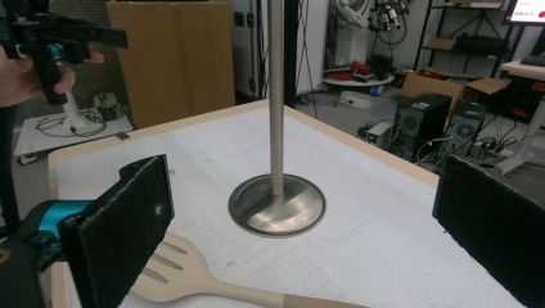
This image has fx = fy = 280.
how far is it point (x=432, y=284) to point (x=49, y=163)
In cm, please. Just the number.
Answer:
66.4
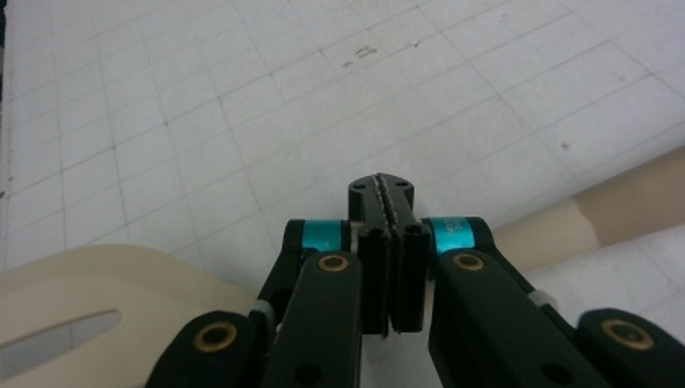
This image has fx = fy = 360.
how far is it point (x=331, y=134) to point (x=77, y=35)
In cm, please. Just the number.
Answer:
15.9
